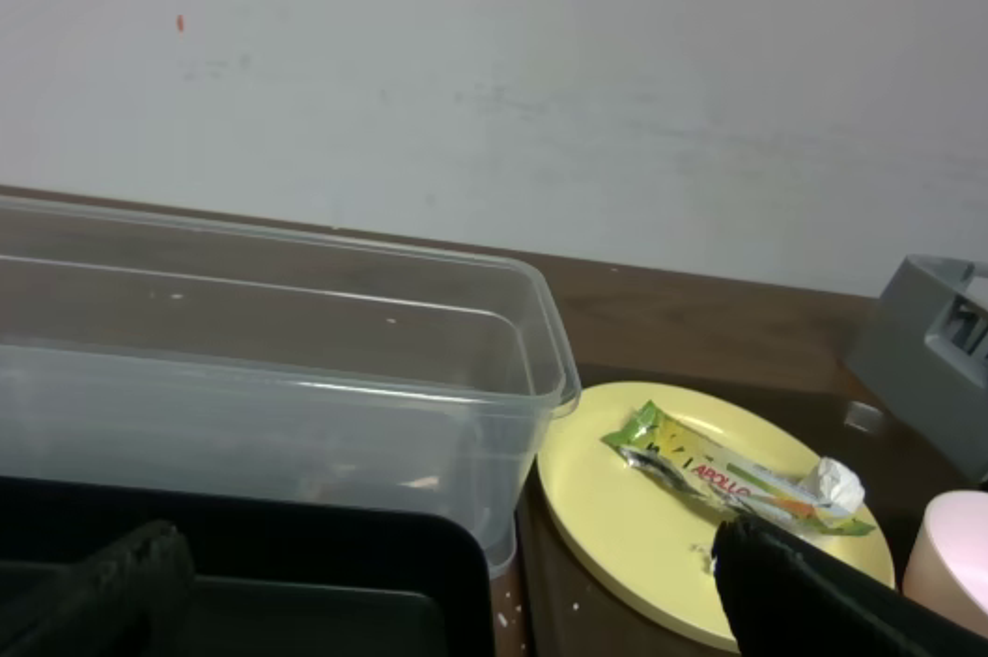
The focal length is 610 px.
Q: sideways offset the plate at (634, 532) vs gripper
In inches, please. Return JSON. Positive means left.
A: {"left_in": -3.8}
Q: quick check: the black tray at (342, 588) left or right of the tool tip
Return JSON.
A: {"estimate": "left"}
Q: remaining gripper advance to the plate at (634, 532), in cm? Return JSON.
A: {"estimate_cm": 16.9}
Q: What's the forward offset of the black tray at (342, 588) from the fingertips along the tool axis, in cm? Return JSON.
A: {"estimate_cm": 11.9}
